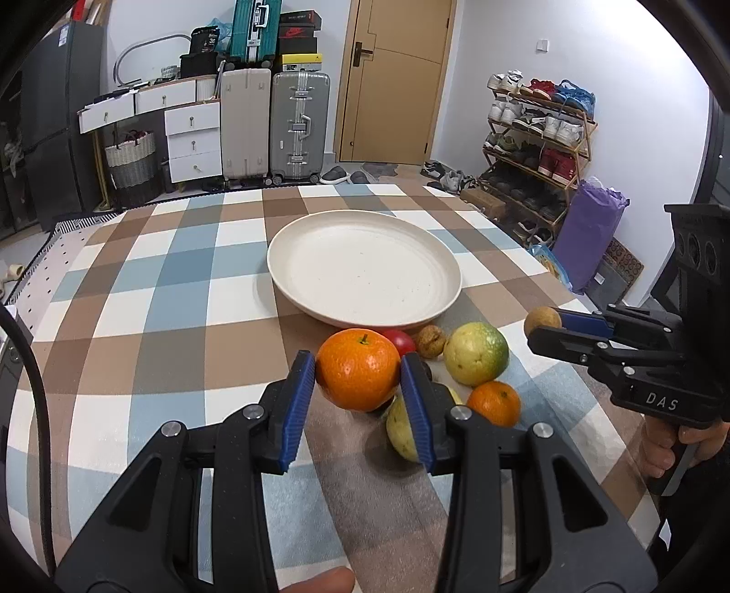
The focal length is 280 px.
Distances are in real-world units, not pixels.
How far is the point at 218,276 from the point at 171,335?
87 millimetres

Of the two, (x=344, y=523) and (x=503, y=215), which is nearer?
(x=344, y=523)

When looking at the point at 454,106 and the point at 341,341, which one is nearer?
the point at 341,341

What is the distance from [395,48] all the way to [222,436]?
2.549 metres

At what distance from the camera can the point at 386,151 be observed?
2.285 m

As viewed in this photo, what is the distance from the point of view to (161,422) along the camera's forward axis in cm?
14.2

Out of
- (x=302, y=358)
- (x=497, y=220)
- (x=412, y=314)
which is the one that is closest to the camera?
(x=302, y=358)

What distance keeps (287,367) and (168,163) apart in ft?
5.977

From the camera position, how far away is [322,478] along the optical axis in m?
0.138

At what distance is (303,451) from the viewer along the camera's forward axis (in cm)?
15.1

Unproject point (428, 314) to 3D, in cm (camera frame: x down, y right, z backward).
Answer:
(2.7, 6.6, -25.1)

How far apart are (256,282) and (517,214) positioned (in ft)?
5.516

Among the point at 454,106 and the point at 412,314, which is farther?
the point at 454,106

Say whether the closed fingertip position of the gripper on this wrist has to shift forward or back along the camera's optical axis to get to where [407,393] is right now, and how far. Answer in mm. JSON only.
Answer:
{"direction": "back", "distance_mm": 26}

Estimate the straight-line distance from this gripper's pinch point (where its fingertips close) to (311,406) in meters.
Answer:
0.074

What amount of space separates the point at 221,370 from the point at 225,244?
0.587 ft

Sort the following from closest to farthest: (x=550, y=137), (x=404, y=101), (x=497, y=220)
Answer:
(x=550, y=137) → (x=497, y=220) → (x=404, y=101)

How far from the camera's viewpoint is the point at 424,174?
2199 mm

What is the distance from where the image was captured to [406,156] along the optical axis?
238.3cm

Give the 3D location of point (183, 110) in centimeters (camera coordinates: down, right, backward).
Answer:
(-99.7, -98.9, -114.1)

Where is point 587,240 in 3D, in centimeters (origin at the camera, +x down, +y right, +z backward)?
(-22.1, 113.3, -101.7)

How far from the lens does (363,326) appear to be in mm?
204

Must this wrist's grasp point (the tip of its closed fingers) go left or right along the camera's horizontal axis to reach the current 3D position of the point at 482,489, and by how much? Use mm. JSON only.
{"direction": "right", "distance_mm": 29}

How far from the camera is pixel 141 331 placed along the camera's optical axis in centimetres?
19.6

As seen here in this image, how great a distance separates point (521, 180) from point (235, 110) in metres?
1.780

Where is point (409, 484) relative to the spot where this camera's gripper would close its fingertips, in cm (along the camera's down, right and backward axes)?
(8.9, 3.3, -0.9)

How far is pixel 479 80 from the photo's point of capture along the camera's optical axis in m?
1.638
